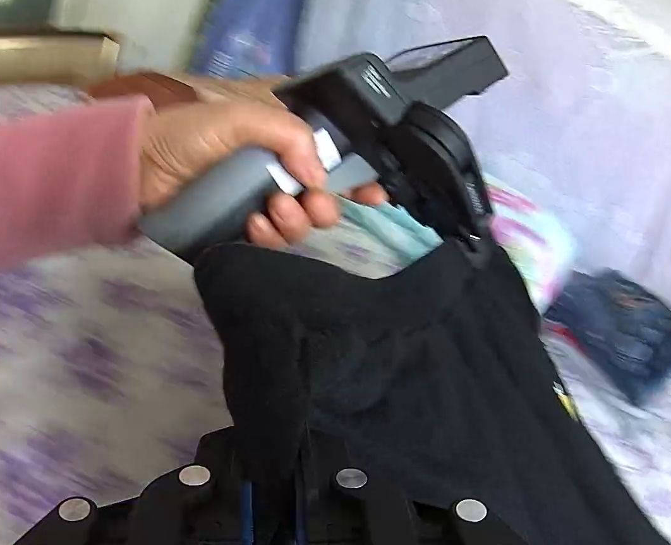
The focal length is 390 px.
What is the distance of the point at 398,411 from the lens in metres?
0.173

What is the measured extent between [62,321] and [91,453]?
99mm

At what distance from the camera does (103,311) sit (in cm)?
22.7

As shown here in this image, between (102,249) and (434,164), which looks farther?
(102,249)

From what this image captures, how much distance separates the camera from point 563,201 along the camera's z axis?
0.698 meters

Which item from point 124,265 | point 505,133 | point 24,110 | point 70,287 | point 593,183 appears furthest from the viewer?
point 505,133

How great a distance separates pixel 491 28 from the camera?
677 mm

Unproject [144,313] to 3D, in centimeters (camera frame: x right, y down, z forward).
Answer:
(-13.2, 2.7, 24.4)

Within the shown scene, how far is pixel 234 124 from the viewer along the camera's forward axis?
0.157 m

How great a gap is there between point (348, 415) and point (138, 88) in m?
0.637

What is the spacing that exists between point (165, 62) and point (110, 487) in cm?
161.3

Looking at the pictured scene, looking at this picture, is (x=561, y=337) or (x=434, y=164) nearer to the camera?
(x=434, y=164)

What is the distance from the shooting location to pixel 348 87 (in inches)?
5.72

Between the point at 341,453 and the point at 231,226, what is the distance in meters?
0.109

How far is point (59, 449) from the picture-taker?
0.458 ft

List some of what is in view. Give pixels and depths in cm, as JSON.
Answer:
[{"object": "pants", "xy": [396, 378], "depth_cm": 18.4}]

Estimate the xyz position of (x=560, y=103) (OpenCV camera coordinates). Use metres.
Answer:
(0.476, -0.349, 0.646)

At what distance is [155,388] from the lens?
201 millimetres
